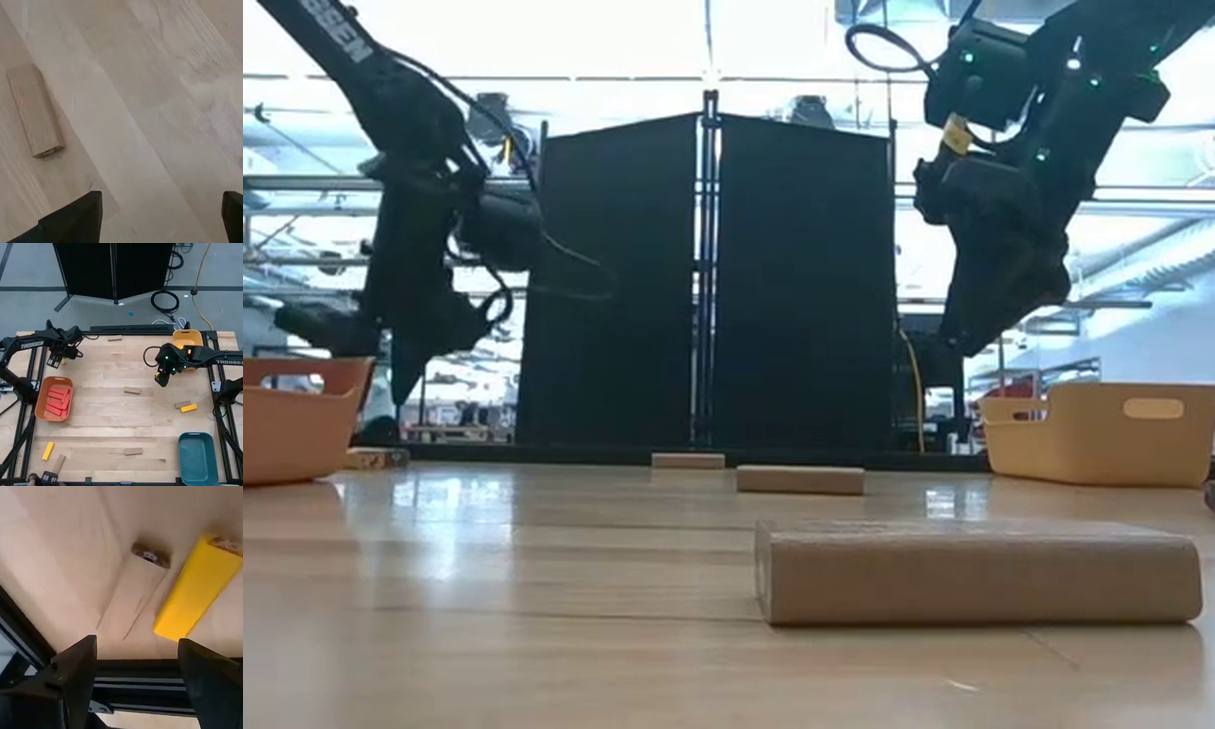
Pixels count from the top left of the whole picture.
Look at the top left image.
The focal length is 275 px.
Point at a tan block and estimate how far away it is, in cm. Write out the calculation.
Position in the image: (35, 110)
Endpoints: (21, 66), (50, 154)
Span in the image = √((50 - 21)² + (154 - 66)²) = 93 px
True span ≈ 8.0 cm
Depth = focal length · true span / span in the image = 275 · 8.0 / 93 = 23.7 cm
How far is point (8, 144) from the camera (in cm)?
23.0
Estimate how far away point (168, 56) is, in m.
0.219
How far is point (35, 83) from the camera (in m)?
0.225
